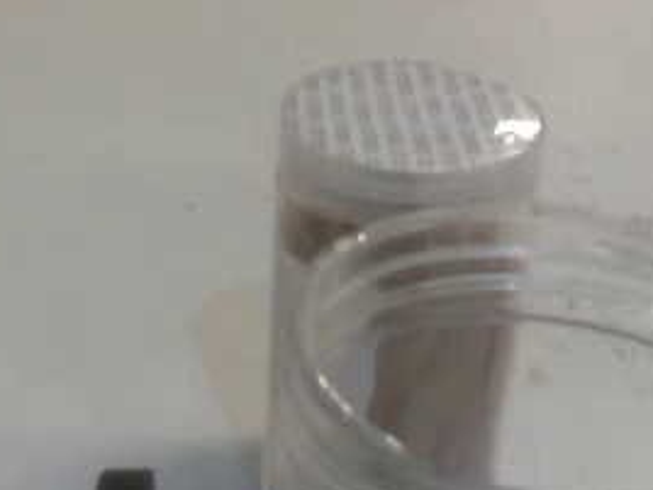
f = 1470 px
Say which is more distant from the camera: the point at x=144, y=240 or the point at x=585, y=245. the point at x=144, y=240
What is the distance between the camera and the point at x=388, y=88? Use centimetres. 36.1 centimetres
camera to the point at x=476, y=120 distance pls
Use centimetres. 35.0 centimetres
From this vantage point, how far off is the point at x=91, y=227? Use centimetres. 52.2 centimetres
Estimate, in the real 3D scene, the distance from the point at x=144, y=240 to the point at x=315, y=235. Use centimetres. 18.8 centimetres
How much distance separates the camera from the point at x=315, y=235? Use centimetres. 34.0 centimetres
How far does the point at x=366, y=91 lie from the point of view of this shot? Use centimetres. 35.8 centimetres
